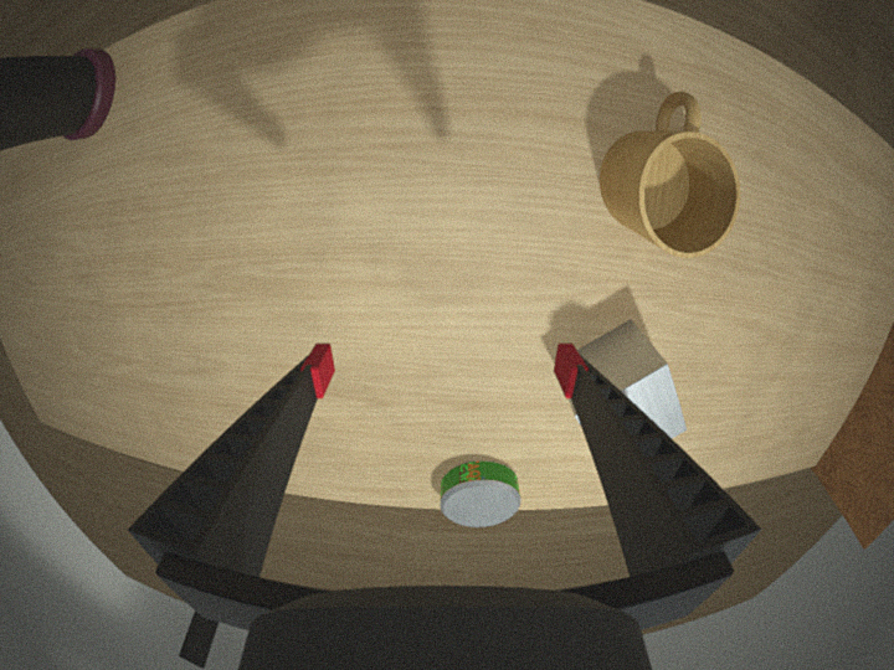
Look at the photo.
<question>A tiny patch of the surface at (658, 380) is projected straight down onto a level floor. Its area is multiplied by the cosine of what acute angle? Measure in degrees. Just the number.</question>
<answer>0</answer>
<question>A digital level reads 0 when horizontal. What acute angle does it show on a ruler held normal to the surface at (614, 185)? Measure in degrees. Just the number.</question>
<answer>0</answer>
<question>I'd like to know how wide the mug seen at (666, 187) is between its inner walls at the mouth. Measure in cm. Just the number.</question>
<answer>7.2</answer>
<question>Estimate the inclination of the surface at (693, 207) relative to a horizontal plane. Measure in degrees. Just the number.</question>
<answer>90</answer>
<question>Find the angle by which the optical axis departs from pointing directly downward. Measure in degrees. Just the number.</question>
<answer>29</answer>
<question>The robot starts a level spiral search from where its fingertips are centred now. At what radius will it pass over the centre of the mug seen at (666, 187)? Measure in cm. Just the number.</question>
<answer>15.8</answer>
